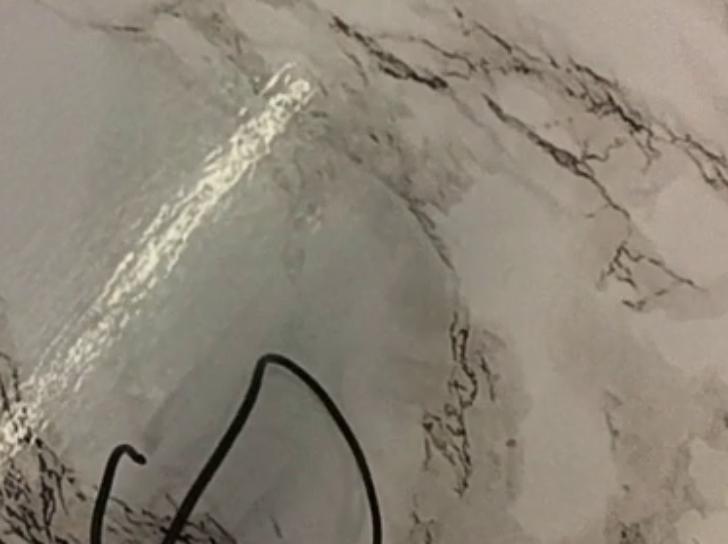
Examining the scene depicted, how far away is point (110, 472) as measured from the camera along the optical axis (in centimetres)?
13.8

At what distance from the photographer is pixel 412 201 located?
152 millimetres

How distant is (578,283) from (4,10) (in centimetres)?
15.2

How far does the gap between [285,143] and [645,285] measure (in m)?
0.10

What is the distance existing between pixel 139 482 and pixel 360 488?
0.05m

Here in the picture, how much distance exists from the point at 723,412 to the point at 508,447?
0.07 metres

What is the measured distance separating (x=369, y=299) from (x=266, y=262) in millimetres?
24

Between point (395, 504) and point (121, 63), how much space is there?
4.67 inches

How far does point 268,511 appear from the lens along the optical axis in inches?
5.73

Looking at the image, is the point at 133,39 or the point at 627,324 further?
the point at 627,324

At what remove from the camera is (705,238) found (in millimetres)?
169

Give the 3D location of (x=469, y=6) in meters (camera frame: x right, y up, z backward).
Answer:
(0.027, 0.064, -0.154)

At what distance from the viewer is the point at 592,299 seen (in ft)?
0.53

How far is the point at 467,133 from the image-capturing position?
0.506 ft

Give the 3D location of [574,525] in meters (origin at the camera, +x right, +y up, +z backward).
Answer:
(0.056, -0.065, -0.162)

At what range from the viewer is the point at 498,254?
0.16 m

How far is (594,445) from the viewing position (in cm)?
16.2

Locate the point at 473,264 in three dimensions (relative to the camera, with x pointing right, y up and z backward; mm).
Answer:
(25, 2, -155)

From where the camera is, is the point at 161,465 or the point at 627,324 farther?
the point at 627,324

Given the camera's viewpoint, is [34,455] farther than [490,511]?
No

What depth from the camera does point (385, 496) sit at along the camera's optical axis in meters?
0.15
